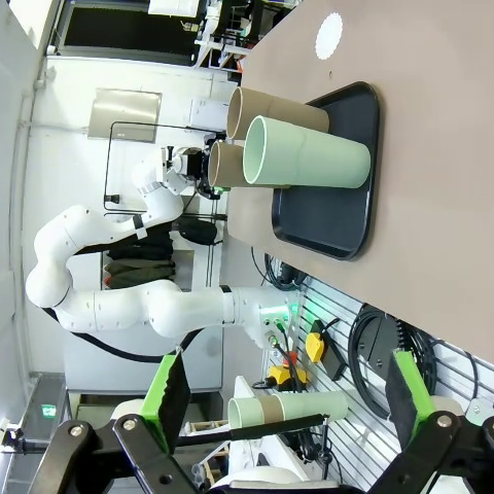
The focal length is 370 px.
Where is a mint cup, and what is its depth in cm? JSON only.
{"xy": [286, 153], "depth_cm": 43.4}
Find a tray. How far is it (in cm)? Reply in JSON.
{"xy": [324, 220], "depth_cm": 61.0}
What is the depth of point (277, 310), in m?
1.009
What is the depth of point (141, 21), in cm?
384.0
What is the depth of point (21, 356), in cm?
351.1
